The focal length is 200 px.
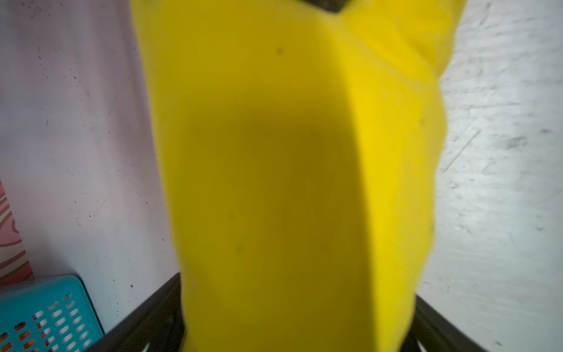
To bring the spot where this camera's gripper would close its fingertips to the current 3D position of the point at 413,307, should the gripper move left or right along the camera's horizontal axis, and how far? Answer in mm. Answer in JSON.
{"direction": "right", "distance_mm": 48}

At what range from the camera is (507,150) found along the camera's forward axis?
8.4 cm

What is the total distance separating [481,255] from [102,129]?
0.293m

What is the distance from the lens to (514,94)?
80 millimetres

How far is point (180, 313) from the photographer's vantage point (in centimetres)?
8.3

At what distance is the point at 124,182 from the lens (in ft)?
0.625

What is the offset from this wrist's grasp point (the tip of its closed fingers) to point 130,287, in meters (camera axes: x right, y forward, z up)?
(-0.174, 0.131, -0.074)

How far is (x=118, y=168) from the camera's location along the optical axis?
19.0cm

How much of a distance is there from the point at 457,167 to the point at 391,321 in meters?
0.072

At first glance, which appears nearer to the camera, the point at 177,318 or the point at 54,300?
the point at 177,318

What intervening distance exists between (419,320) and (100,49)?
268mm

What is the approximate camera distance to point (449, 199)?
0.313ft

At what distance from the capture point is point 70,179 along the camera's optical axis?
22.9 centimetres

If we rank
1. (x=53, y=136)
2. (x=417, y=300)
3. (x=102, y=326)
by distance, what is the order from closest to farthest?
(x=417, y=300), (x=53, y=136), (x=102, y=326)

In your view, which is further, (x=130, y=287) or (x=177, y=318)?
(x=130, y=287)

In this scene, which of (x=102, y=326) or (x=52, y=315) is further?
(x=102, y=326)

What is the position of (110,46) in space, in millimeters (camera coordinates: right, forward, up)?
(-141, 161, 97)

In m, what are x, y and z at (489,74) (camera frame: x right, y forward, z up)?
(0.086, 0.081, 0.038)

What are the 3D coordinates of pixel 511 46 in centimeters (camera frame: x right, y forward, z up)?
(9.1, 7.8, 4.7)

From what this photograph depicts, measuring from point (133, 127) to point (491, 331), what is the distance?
10.61 inches

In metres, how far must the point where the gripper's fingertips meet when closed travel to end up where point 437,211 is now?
0.084

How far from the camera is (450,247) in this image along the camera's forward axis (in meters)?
0.099

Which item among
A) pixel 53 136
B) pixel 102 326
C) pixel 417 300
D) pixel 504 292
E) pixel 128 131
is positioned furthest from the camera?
pixel 102 326

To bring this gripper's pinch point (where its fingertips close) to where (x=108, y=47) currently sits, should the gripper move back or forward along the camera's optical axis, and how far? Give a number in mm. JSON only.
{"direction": "forward", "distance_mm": 67}

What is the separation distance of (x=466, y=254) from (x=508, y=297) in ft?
0.083

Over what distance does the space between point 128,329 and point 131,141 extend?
159 millimetres

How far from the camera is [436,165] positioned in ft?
0.310
